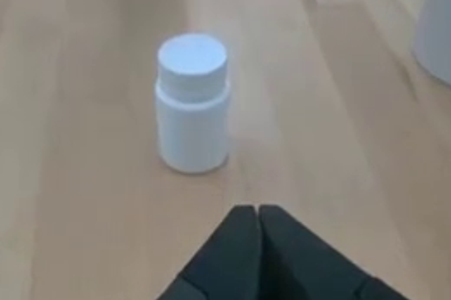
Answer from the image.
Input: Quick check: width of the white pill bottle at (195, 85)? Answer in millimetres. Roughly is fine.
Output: 37
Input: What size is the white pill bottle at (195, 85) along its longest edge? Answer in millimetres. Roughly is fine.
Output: 77
